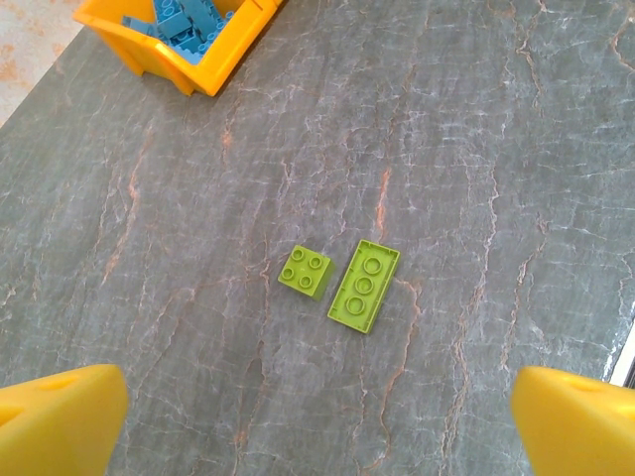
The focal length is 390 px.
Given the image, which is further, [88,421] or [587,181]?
[587,181]

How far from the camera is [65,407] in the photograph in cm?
7.3

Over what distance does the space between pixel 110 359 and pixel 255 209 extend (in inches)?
7.18

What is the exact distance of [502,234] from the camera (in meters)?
0.28

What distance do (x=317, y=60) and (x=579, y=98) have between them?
23.5 cm

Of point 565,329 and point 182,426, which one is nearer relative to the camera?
point 565,329

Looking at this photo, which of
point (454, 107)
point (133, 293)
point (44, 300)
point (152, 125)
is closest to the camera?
point (454, 107)

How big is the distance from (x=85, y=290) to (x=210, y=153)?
0.18m

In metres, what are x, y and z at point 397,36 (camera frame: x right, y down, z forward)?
(0.082, -0.197, 0.376)

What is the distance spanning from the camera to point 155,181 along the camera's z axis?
40.0cm

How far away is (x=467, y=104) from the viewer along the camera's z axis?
1.073 ft

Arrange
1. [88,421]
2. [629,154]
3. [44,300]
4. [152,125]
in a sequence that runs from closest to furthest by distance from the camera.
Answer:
[88,421] → [629,154] → [44,300] → [152,125]

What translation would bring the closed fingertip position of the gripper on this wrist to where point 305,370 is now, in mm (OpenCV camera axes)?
(-7, 62, 194)

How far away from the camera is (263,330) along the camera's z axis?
30.7cm

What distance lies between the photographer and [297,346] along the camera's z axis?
0.29 meters

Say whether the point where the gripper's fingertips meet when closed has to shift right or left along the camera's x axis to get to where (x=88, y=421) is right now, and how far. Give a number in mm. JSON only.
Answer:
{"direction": "left", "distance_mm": 48}

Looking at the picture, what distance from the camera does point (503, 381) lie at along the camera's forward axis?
24.8 centimetres

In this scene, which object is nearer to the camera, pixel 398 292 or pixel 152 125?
pixel 398 292

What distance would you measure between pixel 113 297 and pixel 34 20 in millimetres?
433

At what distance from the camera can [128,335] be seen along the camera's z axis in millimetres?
342

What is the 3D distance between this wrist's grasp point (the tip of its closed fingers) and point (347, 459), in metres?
0.20

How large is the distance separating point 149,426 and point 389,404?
19.0cm

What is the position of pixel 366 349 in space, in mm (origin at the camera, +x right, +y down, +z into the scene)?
(39, 79, 280)

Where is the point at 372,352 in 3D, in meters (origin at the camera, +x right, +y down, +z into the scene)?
(0.043, 0.081, 0.278)

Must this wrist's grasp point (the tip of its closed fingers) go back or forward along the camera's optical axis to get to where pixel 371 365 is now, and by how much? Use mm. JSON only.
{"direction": "forward", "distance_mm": 181}

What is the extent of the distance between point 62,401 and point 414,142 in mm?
310

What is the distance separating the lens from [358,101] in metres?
0.36
